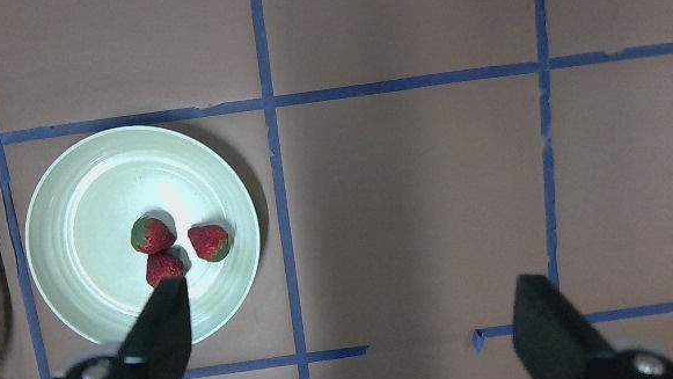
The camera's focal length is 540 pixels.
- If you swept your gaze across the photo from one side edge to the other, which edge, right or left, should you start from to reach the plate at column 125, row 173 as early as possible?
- left
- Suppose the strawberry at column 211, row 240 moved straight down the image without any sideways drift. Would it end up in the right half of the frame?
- no
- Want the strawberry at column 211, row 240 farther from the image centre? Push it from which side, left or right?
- right
